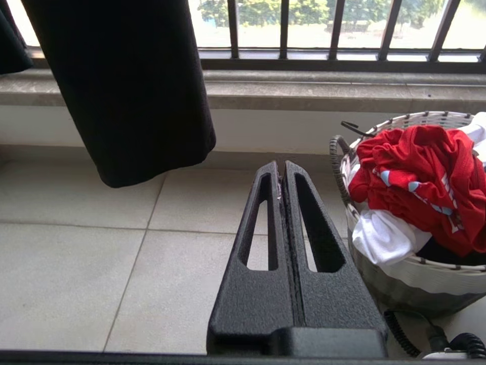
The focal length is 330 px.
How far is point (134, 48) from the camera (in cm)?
26.6
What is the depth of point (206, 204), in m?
0.944
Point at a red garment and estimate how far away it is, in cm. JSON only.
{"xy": [418, 157], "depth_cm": 44.3}
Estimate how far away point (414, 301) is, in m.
0.603
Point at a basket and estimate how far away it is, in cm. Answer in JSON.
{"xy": [427, 287], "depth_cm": 51.9}
